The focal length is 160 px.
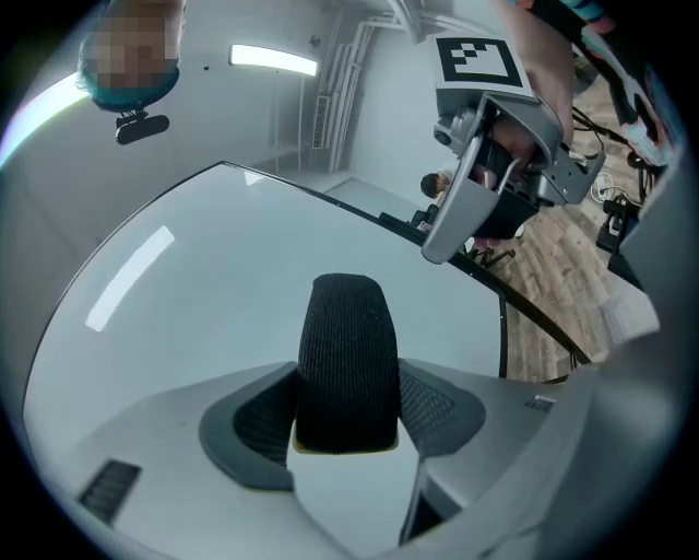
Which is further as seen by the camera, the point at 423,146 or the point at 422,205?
the point at 422,205

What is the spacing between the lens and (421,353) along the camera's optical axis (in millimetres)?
189

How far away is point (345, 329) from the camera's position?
0.107 m

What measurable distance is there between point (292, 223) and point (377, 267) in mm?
168

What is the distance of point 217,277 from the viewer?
19.4cm

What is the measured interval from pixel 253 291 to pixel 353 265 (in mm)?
144

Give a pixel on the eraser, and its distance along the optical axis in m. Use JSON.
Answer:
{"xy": [347, 361], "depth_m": 0.096}

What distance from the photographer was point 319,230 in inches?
10.99

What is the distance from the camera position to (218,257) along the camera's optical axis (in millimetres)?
210

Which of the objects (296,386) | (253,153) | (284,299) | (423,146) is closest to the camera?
(296,386)

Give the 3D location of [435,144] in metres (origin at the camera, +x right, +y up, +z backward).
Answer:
(1.419, 2.202, -2.082)

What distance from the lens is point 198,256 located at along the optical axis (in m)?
0.203

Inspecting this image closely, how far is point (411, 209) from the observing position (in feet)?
8.937

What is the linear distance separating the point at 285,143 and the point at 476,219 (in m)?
3.319

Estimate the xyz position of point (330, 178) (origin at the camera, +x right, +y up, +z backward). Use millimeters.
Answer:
(-341, 1857, -2776)

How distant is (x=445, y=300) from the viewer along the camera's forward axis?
0.805 feet

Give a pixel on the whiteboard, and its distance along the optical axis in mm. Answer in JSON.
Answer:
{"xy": [208, 306], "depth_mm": 169}

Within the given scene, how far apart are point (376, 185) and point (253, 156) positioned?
2.244 meters

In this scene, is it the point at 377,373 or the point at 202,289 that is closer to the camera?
the point at 377,373
